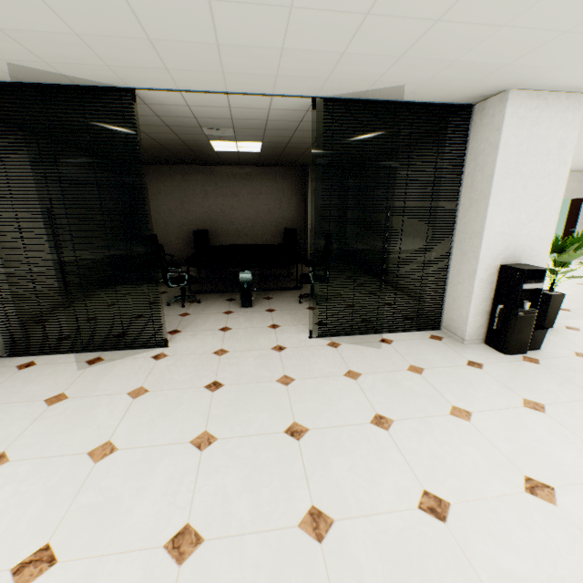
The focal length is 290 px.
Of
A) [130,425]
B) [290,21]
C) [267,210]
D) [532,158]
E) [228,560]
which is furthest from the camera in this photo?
[267,210]

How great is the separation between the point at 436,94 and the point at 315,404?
3598 mm

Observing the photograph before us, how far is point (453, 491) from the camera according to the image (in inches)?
75.2

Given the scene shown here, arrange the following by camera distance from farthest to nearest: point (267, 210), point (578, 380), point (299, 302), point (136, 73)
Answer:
point (267, 210) > point (299, 302) > point (578, 380) > point (136, 73)

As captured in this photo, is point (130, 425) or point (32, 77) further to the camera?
point (32, 77)

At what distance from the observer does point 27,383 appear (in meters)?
3.09

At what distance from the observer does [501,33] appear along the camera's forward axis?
2.12m

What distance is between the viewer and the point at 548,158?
134 inches

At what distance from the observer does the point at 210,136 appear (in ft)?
16.9

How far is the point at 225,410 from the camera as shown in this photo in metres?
2.68

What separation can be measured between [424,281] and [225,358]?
3.95 meters

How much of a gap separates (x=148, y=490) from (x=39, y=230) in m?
5.18

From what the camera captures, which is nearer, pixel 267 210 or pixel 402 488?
pixel 402 488

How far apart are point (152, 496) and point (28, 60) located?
3.61 m

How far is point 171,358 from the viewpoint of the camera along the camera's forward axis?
3.61 meters

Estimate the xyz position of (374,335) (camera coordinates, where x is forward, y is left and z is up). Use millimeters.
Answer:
(4230, -1210, -641)

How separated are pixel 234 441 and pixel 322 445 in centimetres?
69

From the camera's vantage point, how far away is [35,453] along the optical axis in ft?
7.28

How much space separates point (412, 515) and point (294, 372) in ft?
5.72

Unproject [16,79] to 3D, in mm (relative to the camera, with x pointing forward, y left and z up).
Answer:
(2859, 2694, 2078)

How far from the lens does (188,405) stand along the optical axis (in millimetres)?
2744

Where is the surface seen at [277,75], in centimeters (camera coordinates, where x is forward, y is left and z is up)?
(278, 13, 206)

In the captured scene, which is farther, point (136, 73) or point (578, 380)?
point (578, 380)
